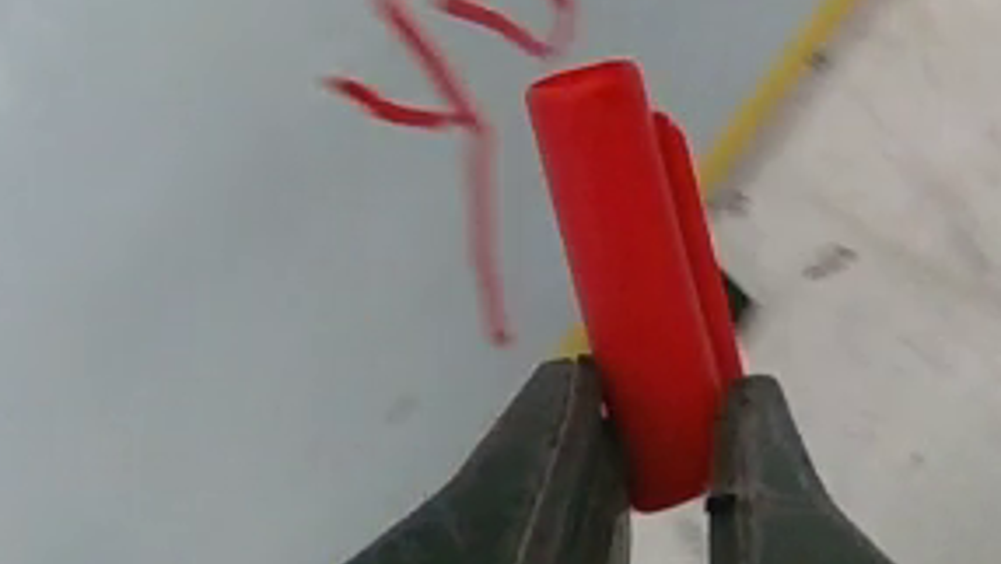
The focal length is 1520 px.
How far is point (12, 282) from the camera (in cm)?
21.4
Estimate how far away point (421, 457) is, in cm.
27.9
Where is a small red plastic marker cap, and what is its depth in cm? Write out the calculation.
Position in the image: (617, 215)
Opposite edges: (579, 298), (718, 262)
Size in the image = sqrt((718 - 579)^2 + (298 - 262)^2) = 144 px
Real size: about 1.4 cm
Distance = focal length * real size / size in the image = 1520 * 1.4 / 144 = 14.8 cm
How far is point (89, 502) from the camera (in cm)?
23.6
